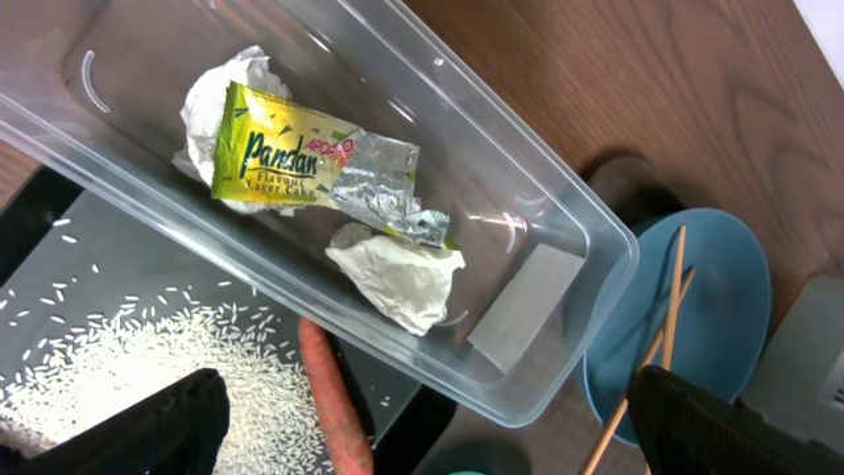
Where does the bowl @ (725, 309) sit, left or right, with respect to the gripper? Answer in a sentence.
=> For alignment with the bowl, the direction of travel is right.
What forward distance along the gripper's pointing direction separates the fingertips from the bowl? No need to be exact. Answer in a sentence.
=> The forward offset of the bowl from the gripper's fingertips along the gripper's axis is 255 millimetres.
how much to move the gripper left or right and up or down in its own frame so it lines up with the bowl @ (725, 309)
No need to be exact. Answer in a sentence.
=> The sideways and vertical offset from the gripper's axis to the bowl @ (725, 309) is 279 millimetres right and 161 millimetres down.
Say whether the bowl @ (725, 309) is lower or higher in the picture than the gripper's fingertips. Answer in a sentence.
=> The bowl @ (725, 309) is higher in the picture.
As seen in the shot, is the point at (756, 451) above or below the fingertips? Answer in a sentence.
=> In the shot, the point at (756, 451) is below the fingertips.
